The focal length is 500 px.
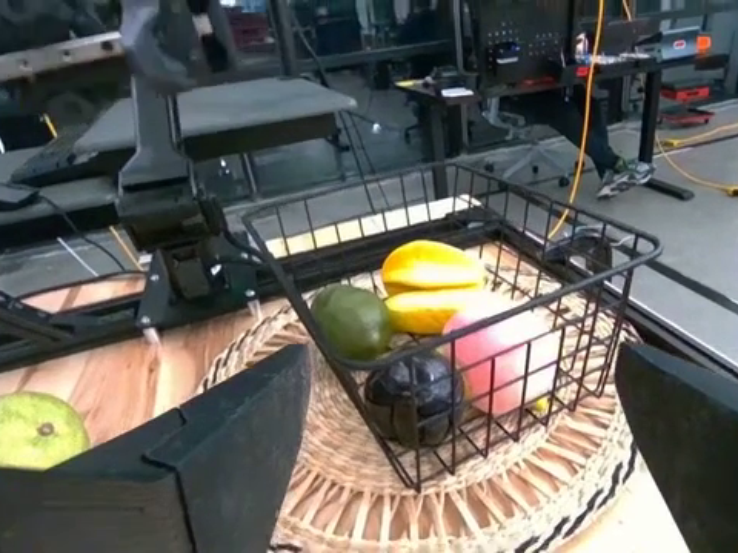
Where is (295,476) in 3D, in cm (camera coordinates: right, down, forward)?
(-4.8, 13.5, 34.3)

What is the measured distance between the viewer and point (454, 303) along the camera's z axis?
0.433 m

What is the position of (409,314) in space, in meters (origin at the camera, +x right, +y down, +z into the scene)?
(0.037, 0.033, 0.436)

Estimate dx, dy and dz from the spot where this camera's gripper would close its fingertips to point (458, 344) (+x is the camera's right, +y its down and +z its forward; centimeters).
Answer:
(3.4, 2.4, 20.0)

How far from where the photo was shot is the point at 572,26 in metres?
2.089

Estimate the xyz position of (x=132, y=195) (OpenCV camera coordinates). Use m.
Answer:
(-0.221, -0.077, 0.498)

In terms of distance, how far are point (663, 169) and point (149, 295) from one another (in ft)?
11.114

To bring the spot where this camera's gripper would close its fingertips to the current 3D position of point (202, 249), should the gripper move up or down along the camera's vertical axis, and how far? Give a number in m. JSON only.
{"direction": "up", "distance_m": 0.047}

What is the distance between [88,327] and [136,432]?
53.7 centimetres

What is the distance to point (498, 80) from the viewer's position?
6.940 feet

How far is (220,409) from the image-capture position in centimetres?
7.6

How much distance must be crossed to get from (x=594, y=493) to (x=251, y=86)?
3.895 feet

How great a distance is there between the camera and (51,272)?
2.733 meters

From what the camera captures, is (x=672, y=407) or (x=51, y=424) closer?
(x=672, y=407)

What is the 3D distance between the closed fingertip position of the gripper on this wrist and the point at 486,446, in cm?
23.6

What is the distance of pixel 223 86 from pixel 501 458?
3.985 feet

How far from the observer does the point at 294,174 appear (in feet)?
11.646

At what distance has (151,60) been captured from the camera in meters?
0.284

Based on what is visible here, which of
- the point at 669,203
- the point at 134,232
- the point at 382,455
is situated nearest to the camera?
the point at 382,455

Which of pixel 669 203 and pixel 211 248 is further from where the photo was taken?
pixel 669 203

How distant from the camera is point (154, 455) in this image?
6.4 centimetres

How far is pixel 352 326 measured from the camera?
394mm

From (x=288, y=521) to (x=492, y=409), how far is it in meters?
0.144

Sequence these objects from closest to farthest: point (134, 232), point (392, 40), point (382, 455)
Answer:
1. point (382, 455)
2. point (134, 232)
3. point (392, 40)

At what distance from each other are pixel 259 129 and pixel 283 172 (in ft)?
8.970

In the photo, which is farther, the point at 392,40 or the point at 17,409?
the point at 392,40

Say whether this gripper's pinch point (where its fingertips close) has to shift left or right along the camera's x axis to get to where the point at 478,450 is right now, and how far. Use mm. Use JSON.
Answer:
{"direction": "right", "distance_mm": 51}
